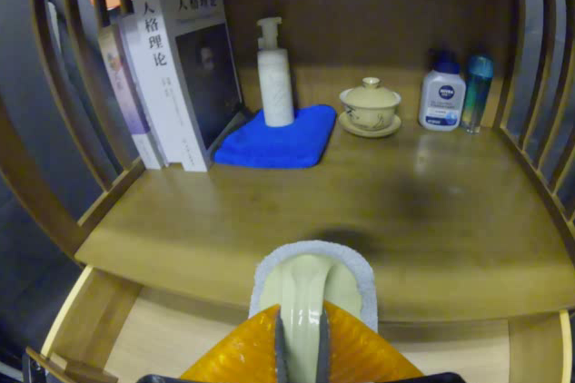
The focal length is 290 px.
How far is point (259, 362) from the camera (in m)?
0.085
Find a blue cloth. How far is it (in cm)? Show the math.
Location: (262, 146)
Opposite edges: (221, 146), (329, 134)
Span in pixels = √((329 - 221)² + (146 - 134)²) = 109 px
Actual span ≈ 14.2 cm
Depth = focal length × actual span / span in pixels = 290 × 14.2 / 109 = 37.8 cm
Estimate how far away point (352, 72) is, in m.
0.398
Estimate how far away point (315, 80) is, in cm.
41.8
